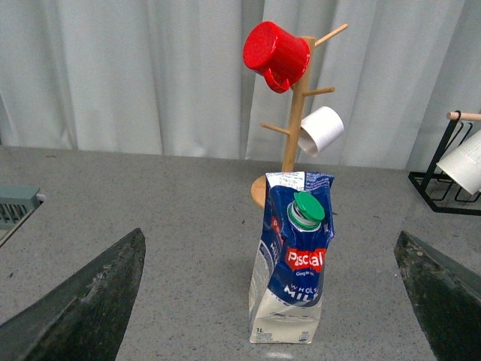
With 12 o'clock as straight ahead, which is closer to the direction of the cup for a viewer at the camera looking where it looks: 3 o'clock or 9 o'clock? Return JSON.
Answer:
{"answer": "3 o'clock"}
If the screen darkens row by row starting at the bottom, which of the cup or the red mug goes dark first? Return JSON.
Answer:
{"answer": "the cup"}
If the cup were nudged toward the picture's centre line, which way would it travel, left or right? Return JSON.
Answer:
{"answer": "left"}
